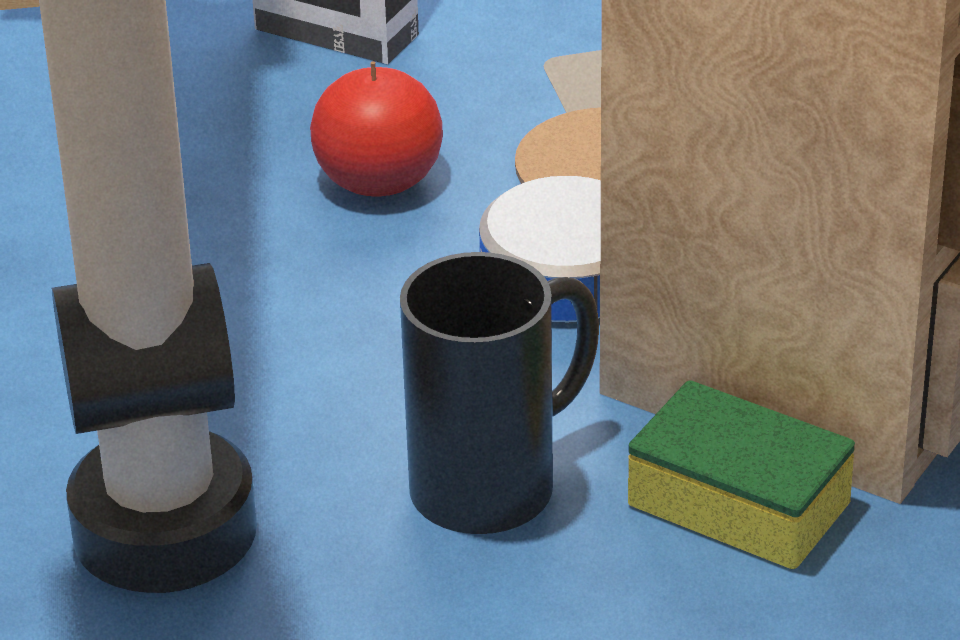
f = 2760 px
If I'm looking through this camera, how far away is pixel 789,263? Round it. Use a full sentence. Relative to the camera, pixel 789,263 sits at a depth of 119 cm.
how far away is the mug @ 486,387 from the camera in this shot
Round it. Use a full sentence. The distance between the camera and the mug @ 486,387 comes out to 118 cm.
Now find how far the mug @ 486,387 is from the sponge @ 740,473. Round it. Use a full sentence. The straight-line distance between the sponge @ 740,473 and the mug @ 486,387 is 12 cm.
Tell me how far into the scene the sponge @ 740,473 sits, measured from the camera. Round it. Use a full sentence. The depth of the sponge @ 740,473 is 120 cm.
How far is pixel 378,174 from where the picture was taken? Round it. Use a full sentence. The depth of pixel 378,174 is 141 cm.
From this vantage point, how far off is pixel 523,20? Round it. Use a full sentence. The depth of pixel 523,20 is 158 cm.
